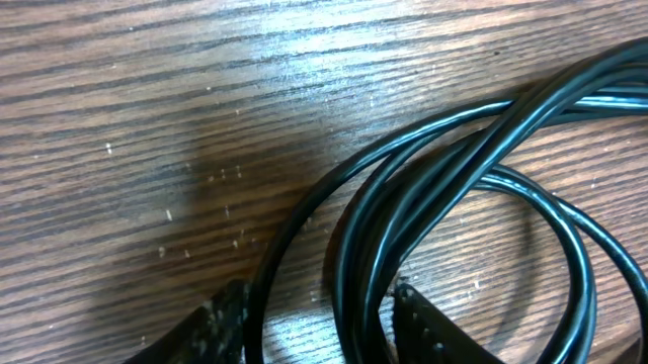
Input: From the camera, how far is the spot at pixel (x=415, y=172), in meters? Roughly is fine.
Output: 0.10 m.
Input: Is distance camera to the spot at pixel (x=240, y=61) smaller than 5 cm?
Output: No.
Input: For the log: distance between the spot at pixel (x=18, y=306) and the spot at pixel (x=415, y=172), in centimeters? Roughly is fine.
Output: 12 cm.
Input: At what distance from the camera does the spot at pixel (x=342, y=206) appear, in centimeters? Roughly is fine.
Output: 10 cm.
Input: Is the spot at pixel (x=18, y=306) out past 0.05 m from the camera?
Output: Yes.
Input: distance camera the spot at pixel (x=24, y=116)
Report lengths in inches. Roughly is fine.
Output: 3 in.
